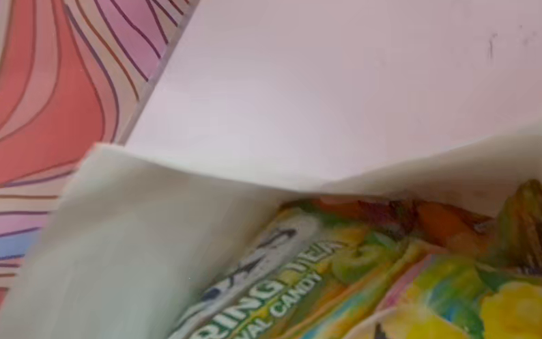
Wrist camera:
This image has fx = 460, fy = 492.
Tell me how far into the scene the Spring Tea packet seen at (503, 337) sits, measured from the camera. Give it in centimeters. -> 11.9 centimeters.
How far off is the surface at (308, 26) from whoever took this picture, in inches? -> 16.7 inches.
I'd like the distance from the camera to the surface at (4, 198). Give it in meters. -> 0.499 meters.
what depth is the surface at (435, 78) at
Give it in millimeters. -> 356 millimeters.
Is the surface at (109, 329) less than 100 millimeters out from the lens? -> Nope.
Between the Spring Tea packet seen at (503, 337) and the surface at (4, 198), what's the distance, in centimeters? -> 50.1 centimeters.
